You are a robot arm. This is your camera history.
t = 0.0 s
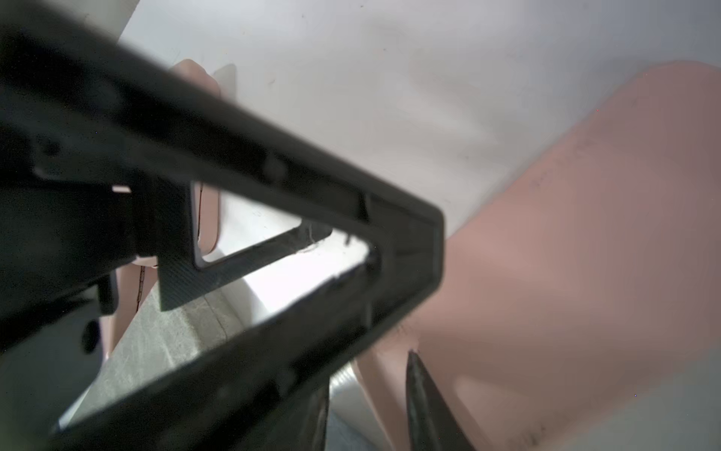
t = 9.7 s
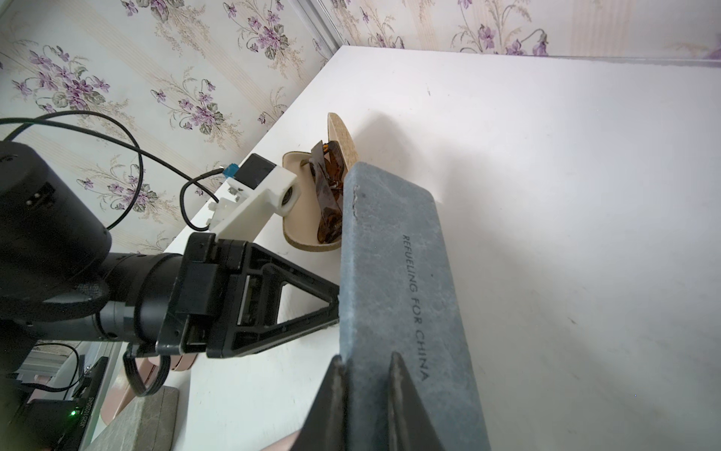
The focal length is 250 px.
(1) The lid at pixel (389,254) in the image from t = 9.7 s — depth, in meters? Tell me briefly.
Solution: 0.124 m, roughly.
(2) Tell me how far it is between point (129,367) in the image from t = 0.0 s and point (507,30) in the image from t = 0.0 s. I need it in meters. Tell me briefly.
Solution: My estimate is 0.291 m.
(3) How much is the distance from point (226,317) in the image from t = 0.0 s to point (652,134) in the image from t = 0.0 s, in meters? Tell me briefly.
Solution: 0.235 m
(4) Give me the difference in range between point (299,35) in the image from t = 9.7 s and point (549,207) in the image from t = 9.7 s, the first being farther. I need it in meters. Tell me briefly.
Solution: My estimate is 0.433 m.
